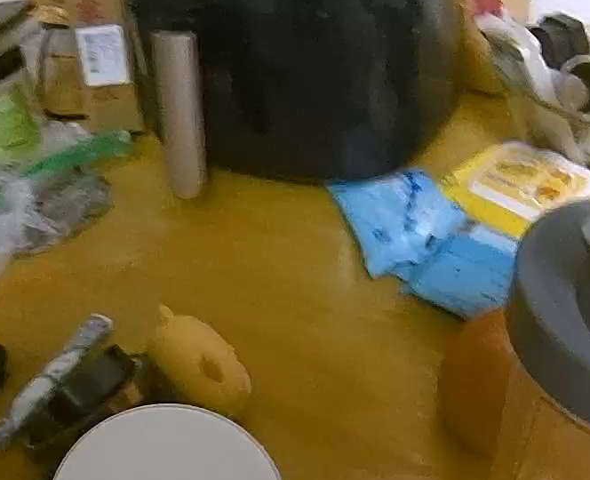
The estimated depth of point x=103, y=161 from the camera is 0.62 metres.
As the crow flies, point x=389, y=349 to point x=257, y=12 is 0.25 metres.
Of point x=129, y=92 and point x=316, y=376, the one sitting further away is point x=129, y=92.
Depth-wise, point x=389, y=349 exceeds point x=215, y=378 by 0.07 metres.
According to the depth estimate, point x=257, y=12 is 0.46 metres from the camera.
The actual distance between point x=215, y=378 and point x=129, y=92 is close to 0.37 metres.
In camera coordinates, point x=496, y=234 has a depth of 0.42 metres.
